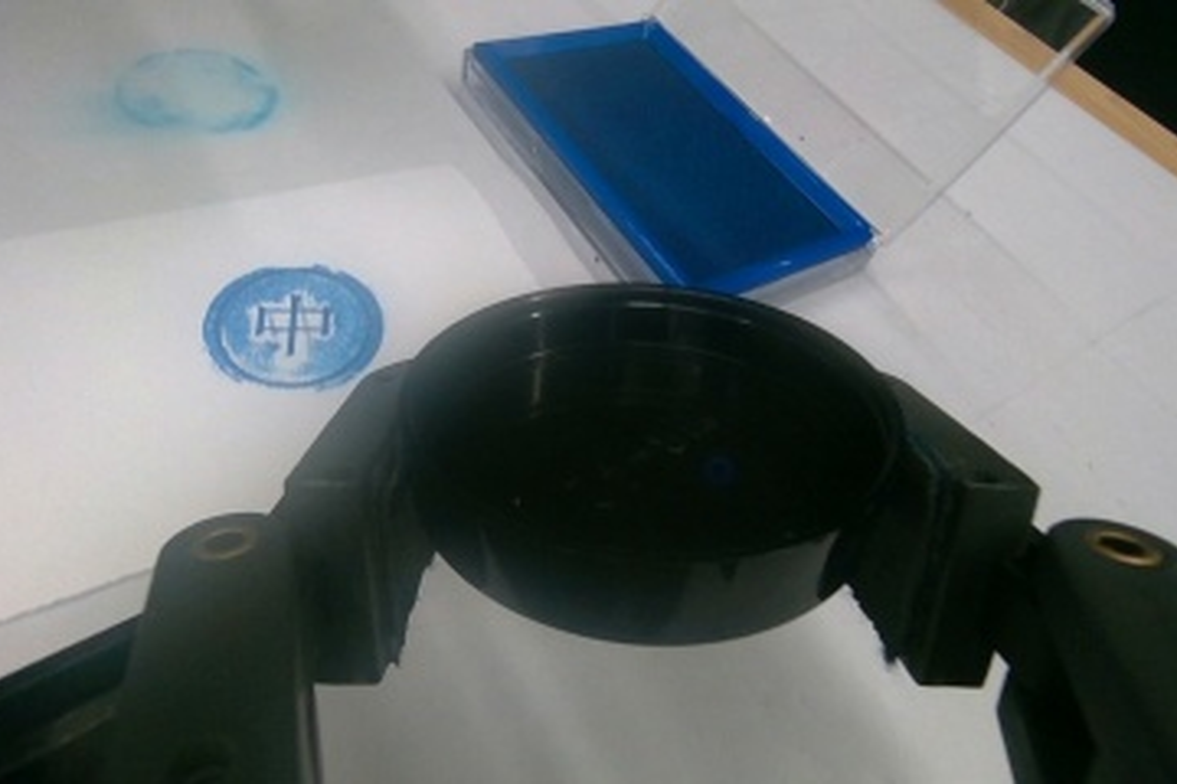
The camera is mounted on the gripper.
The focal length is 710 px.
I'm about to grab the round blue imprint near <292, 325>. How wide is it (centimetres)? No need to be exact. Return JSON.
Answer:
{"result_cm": 4}
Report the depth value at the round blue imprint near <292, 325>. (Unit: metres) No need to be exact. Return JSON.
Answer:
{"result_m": 0.19}
